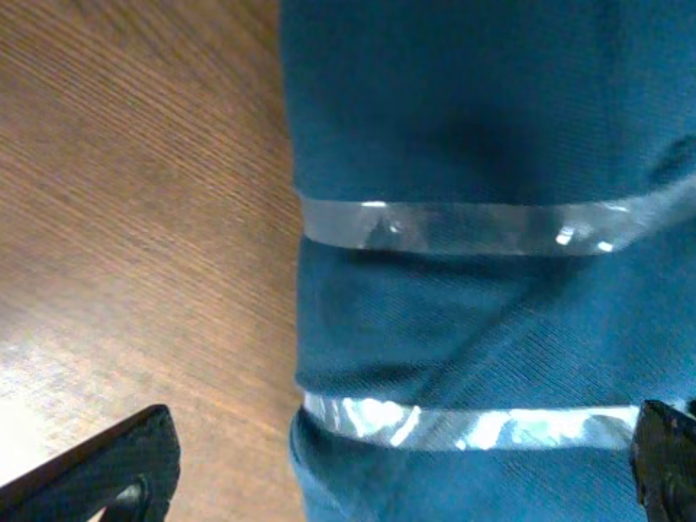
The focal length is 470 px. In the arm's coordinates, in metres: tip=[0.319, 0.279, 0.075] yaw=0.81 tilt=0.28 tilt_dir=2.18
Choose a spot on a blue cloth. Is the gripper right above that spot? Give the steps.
Blue cloth: at (496, 102)
Where the gripper would land: (399, 368)
Offset right in the picture ≈ 0.020 m
Offset up in the picture ≈ 0.066 m
Picture right, in the arm's axes = (cos(yaw), sin(yaw)) = (cos(0.81), sin(0.81)) = (0.689, 0.724)
Picture up, in the arm's axes = (-sin(yaw), cos(yaw)) = (-0.724, 0.689)
Move = offset right × picture right + offset up × picture up = 0.020 × (0.689, 0.724) + 0.066 × (-0.724, 0.689) = (-0.034, 0.060) m
Target = tip + move = (0.319, 0.279) + (-0.034, 0.060) = (0.285, 0.339) m
Length of the move = √((-0.034)² + 0.060²) = 0.069 m
Lined up (within 0.02 m)? 0.069 ≥ 0.02, so no
